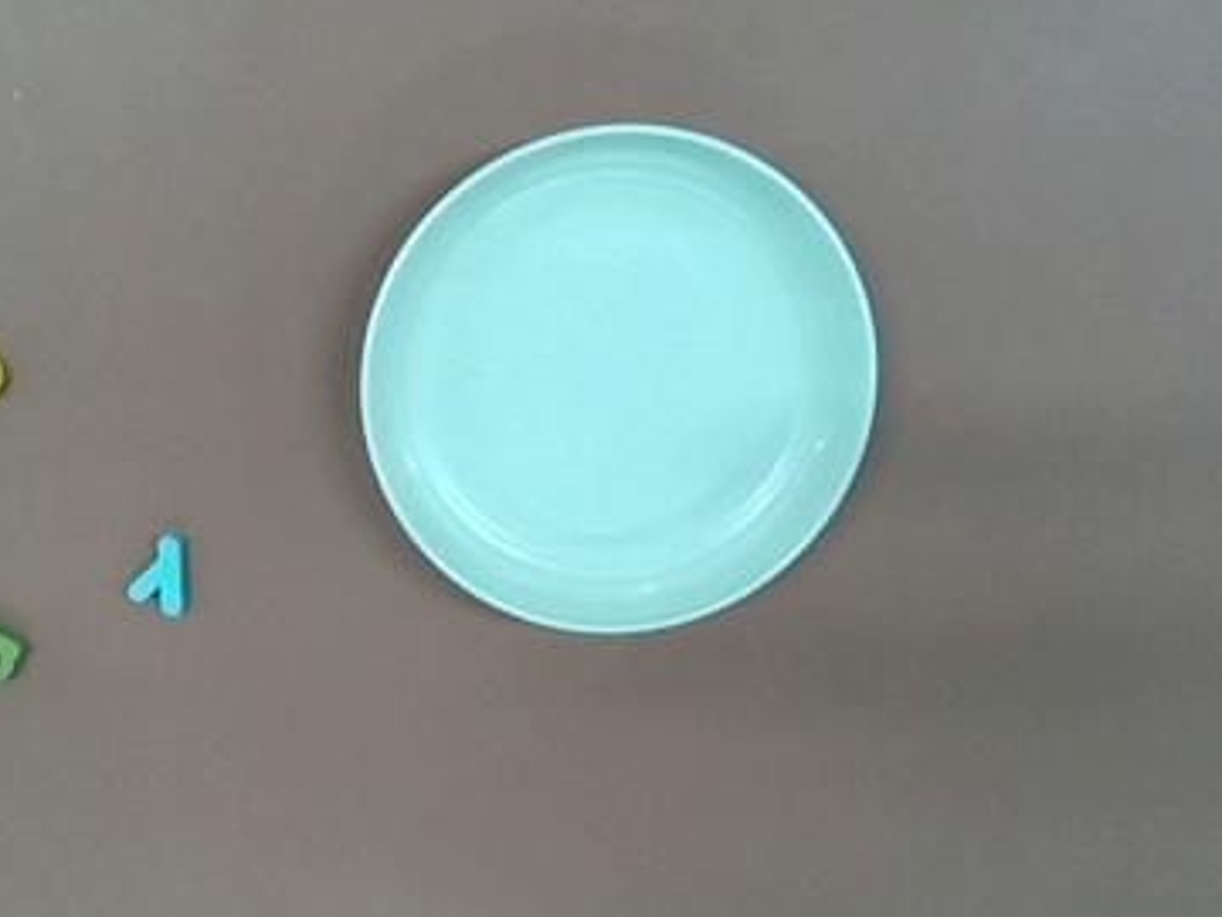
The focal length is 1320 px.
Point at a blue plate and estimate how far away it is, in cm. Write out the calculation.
Location: (619, 331)
Opposite edges: (436, 562), (803, 194)
Size in the image = √((803 - 436)² + (562 - 194)²) = 520 px
Physical size ≈ 19.8 cm
Distance = focal length × physical size / size in the image = 1320 × 19.8 / 520 = 50.3 cm
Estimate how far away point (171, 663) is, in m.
0.570
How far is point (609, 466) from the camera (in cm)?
53.7
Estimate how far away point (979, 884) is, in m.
0.594
